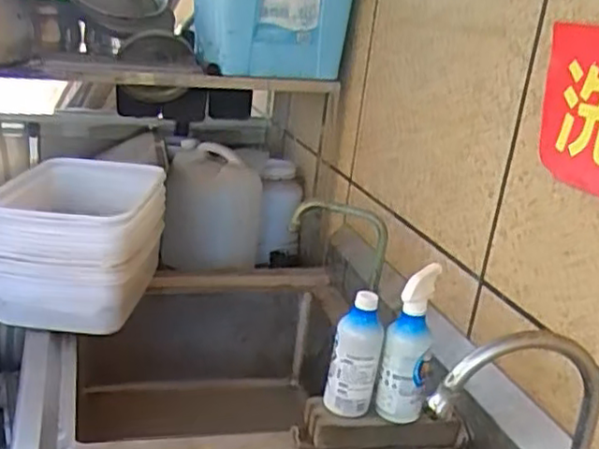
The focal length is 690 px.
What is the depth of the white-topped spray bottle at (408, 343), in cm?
99.0
